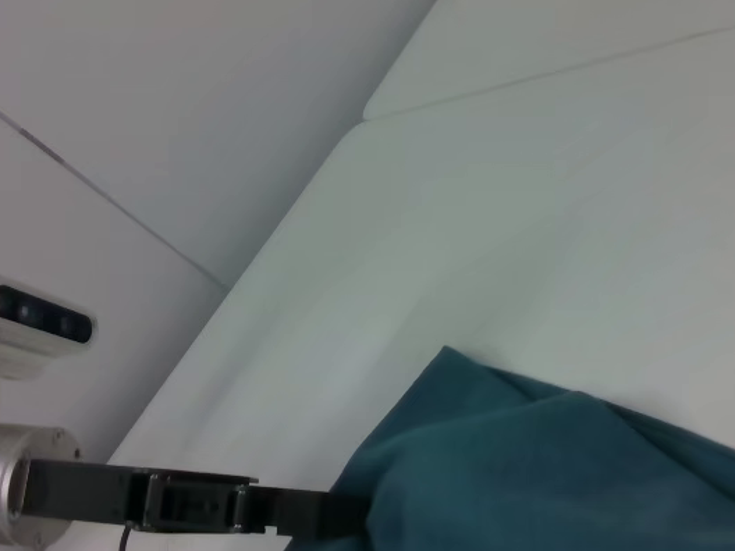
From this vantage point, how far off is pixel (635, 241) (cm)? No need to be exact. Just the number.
42
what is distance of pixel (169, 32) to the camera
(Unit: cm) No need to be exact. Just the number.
80
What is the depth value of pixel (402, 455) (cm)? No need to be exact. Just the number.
40
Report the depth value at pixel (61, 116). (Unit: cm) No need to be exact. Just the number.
77
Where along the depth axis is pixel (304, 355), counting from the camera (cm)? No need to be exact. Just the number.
61
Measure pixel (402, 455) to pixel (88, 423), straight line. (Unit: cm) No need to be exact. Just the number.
49
